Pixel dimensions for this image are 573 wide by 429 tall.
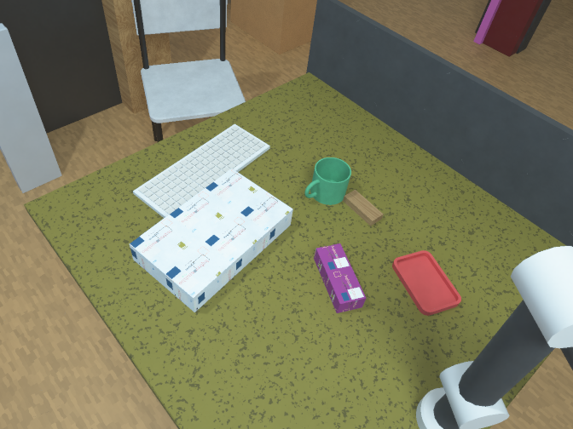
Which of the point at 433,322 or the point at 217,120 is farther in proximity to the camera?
the point at 217,120

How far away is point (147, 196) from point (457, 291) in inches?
28.72

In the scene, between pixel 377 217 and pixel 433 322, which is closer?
pixel 433 322

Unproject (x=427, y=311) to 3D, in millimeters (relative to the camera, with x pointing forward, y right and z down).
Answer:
(992, 288, 200)

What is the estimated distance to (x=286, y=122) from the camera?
136.9cm

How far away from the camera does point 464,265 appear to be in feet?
3.598

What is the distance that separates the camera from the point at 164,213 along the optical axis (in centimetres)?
109.1

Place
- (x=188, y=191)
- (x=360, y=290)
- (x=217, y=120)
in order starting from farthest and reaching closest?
(x=217, y=120)
(x=188, y=191)
(x=360, y=290)

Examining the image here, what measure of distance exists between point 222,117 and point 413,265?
2.195ft

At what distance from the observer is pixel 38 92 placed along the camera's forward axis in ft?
7.844

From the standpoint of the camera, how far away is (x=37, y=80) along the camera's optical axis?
92.35 inches

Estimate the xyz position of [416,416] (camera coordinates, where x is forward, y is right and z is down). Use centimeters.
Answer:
(86.0, 23.1, 36.1)

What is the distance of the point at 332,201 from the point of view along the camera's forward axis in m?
1.167

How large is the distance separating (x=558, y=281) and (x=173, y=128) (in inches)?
96.66

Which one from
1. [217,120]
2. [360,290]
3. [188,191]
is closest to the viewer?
[360,290]

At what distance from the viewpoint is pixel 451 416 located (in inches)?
30.93

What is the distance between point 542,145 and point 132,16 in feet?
6.662

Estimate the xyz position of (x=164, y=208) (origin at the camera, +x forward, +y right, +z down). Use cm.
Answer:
(109.5, -28.6, -1.3)

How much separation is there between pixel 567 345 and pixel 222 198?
73.1cm

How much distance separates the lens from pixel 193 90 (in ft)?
7.193

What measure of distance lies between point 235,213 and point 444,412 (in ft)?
1.835

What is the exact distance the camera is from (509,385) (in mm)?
649
